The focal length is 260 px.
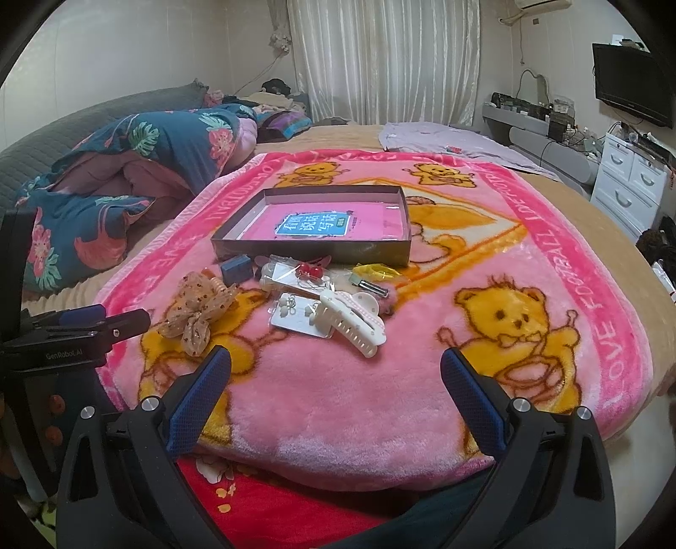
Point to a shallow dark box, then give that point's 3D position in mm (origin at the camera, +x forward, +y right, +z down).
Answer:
[312, 248], at (348, -31, -38)

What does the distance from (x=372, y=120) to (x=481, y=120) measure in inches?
52.23

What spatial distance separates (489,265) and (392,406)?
0.834 feet

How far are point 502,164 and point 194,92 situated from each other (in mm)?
2237

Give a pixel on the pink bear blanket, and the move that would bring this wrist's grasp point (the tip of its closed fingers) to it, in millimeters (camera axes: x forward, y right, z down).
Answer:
(549,236), offset (258, 432, -120)

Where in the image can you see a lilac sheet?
[456,139]

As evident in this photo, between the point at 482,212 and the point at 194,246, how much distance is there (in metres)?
0.58

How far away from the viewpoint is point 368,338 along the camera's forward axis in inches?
8.89

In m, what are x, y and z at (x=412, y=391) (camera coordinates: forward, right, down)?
(0.212, 0.070, 0.104)

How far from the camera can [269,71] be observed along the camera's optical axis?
2.14 metres

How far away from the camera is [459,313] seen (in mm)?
265

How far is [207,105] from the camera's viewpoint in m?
1.65

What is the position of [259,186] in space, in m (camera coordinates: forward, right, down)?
(0.667, -0.212, -0.253)

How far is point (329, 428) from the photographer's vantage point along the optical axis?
20.4 cm

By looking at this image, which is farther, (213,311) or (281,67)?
(281,67)

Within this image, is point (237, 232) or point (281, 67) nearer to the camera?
point (237, 232)

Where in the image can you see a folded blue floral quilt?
(118, 168)

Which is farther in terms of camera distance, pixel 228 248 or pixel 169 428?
pixel 228 248

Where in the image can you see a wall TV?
(629, 85)

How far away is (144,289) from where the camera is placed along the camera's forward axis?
35.6 cm

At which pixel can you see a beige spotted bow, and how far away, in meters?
(198, 310), 0.270 meters

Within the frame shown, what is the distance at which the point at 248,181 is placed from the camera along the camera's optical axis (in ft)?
2.37

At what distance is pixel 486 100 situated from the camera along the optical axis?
2096mm
